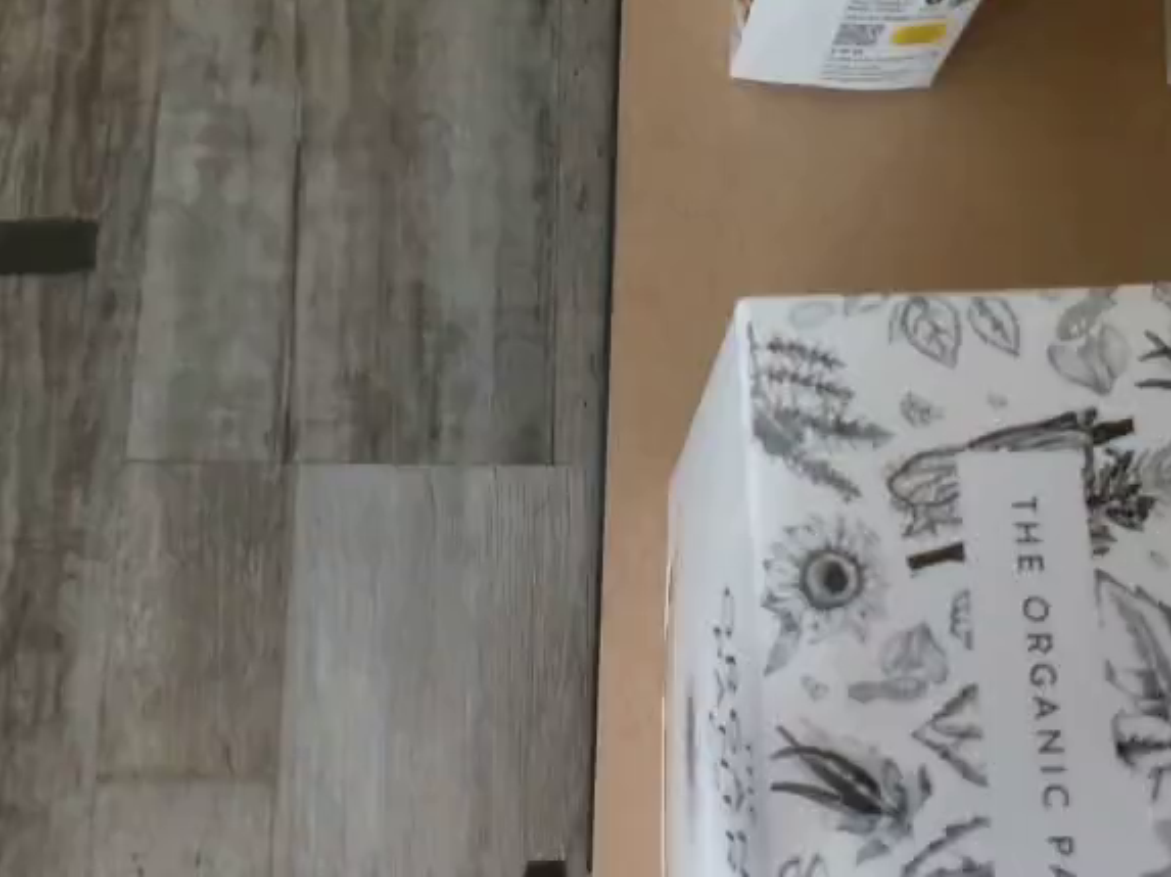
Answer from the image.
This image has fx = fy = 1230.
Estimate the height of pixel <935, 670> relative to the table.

18.6 centimetres

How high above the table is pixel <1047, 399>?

18.4 centimetres

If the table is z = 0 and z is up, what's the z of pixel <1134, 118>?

0.0 centimetres

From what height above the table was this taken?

32.8 centimetres

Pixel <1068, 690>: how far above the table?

18.7 centimetres

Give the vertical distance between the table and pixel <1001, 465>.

18.5 centimetres

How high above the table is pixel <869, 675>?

18.4 centimetres

